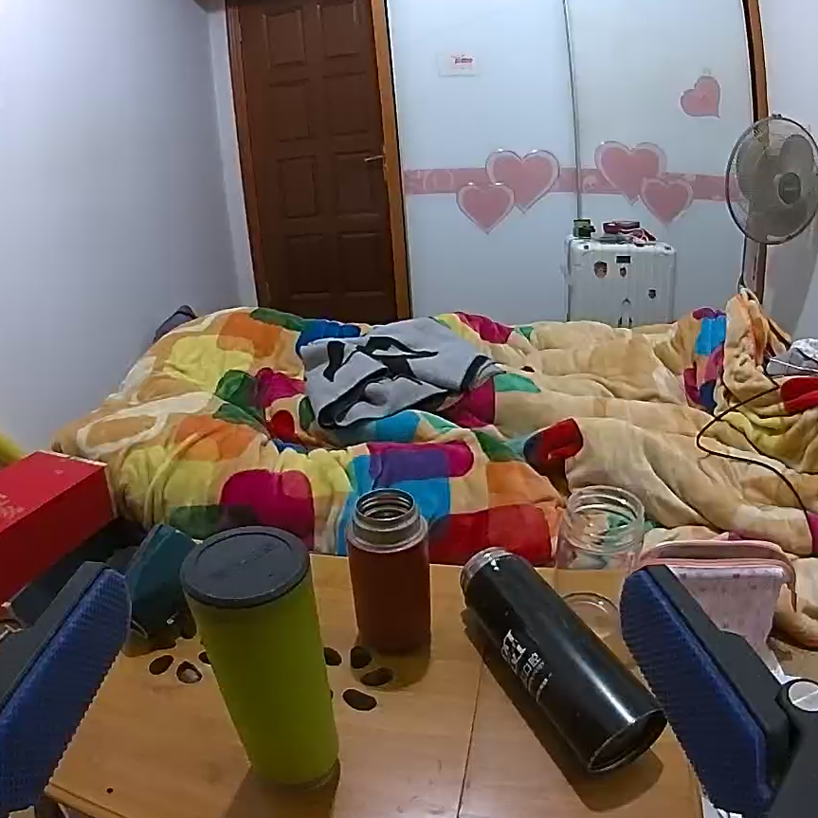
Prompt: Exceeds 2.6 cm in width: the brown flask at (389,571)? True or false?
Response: True.

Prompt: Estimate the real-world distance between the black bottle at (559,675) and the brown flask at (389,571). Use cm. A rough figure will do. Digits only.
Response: 14

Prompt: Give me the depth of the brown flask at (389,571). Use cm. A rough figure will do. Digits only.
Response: 41

